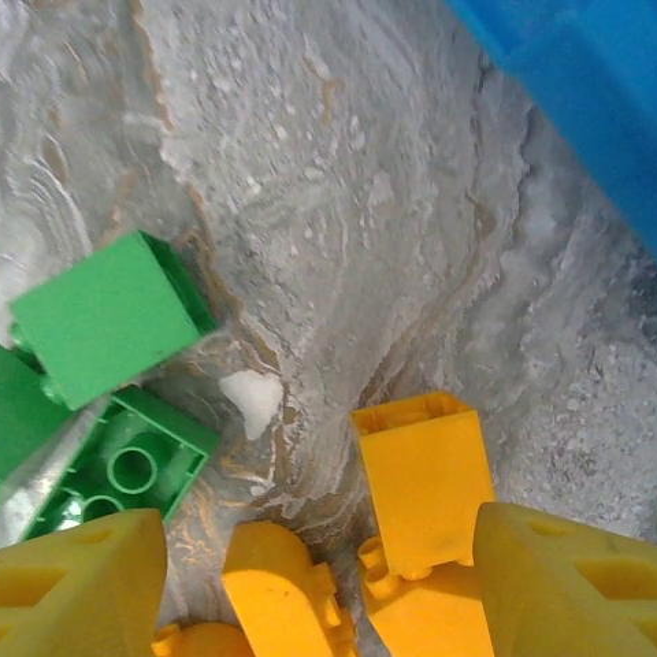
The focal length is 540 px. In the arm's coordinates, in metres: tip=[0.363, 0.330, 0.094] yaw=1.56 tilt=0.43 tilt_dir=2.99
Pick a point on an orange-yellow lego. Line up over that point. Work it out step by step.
Orange-yellow lego: pixel (420, 444)
Going straight down, the gripper lands at: (304, 438)
Error right in the image: about 0.029 m
Error up in the image: about 0.005 m
Image right, in the arm's axes = (cos(yaw), sin(yaw)) = (cos(1.56), sin(1.56)) = (0.011, 1.000)
Image up, in the arm's axes = (-sin(yaw), cos(yaw)) = (-1.000, 0.011)
Move = error right * image right + error up * image up = 0.029 * (0.011, 1.000) + 0.005 * (-1.000, 0.011) = (-0.005, 0.029) m
New position = tip + move = (0.363, 0.330) + (-0.005, 0.029) = (0.358, 0.359) m
Distance to move = sqrt((-0.005)^2 + 0.029^2) = 0.029 m
Already lined up (within 0.02 m)? 0.029 >= 0.02, so no
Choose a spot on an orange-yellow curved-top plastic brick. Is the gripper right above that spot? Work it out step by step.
Orange-yellow curved-top plastic brick: pixel (281, 596)
Going straight down, the gripper lands at: (304, 438)
Error right in the image: about -0.008 m
Error up in the image: about -0.035 m
Image right, in the arm's axes = (cos(yaw), sin(yaw)) = (cos(1.56), sin(1.56)) = (0.011, 1.000)
Image up, in the arm's axes = (-sin(yaw), cos(yaw)) = (-1.000, 0.011)
Move = error right * image right + error up * image up = -0.008 * (0.011, 1.000) + (-0.035) * (-1.000, 0.011) = (0.035, -0.008) m
New position = tip + move = (0.363, 0.330) + (0.035, -0.008) = (0.398, 0.322) m
Distance to move = sqrt(0.035^2 + (-0.008)^2) = 0.036 m
Lined up (within 0.02 m)? 0.036 >= 0.02, so no
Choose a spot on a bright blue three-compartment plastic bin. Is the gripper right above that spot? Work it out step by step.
Bright blue three-compartment plastic bin: pixel (643, 81)
Going straight down, the gripper lands at: (304, 438)
Error right in the image: about 0.069 m
Error up in the image: about 0.085 m
Image right, in the arm's axes = (cos(yaw), sin(yaw)) = (cos(1.56), sin(1.56)) = (0.011, 1.000)
Image up, in the arm's axes = (-sin(yaw), cos(yaw)) = (-1.000, 0.011)
Move = error right * image right + error up * image up = 0.069 * (0.011, 1.000) + 0.085 * (-1.000, 0.011) = (-0.084, 0.070) m
New position = tip + move = (0.363, 0.330) + (-0.084, 0.070) = (0.279, 0.400) m
Distance to move = sqrt((-0.084)^2 + 0.070^2) = 0.109 m
Lined up (within 0.02 m)? 0.109 >= 0.02, so no
